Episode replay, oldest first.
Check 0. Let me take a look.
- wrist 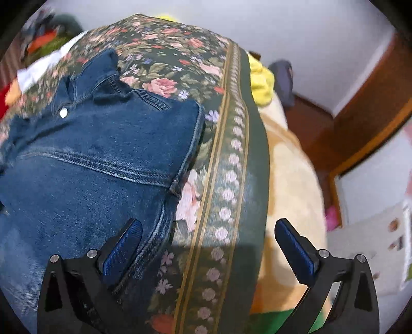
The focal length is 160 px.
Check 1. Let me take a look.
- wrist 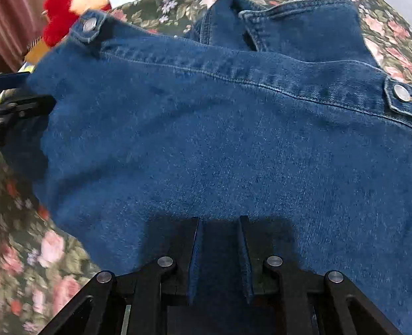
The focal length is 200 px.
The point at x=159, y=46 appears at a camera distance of 164 mm.
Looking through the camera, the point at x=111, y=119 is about 153 mm away.
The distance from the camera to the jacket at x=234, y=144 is 134 mm.
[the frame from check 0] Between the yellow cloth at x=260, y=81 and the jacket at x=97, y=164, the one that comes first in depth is the jacket.
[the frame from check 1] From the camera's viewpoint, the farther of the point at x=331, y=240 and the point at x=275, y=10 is the point at x=275, y=10.
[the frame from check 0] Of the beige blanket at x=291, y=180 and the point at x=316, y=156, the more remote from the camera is the point at x=316, y=156.
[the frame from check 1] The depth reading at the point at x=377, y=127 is 106 mm.
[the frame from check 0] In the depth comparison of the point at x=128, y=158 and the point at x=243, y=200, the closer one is the point at x=128, y=158.
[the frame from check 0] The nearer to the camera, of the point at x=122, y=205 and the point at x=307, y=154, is the point at x=122, y=205.
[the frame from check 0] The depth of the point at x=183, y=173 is 139 mm.
